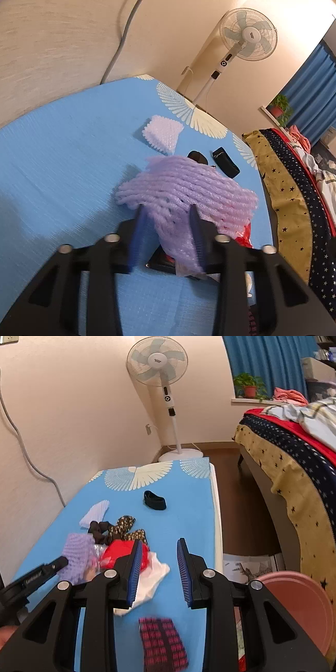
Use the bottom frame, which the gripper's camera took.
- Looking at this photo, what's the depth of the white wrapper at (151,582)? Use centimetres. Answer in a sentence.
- The camera sees the white wrapper at (151,582) at a depth of 21.8 centimetres.
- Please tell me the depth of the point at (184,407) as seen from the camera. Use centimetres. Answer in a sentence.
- The distance between the lens and the point at (184,407) is 124.0 centimetres.
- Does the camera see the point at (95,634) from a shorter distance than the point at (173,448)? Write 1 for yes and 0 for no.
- 1
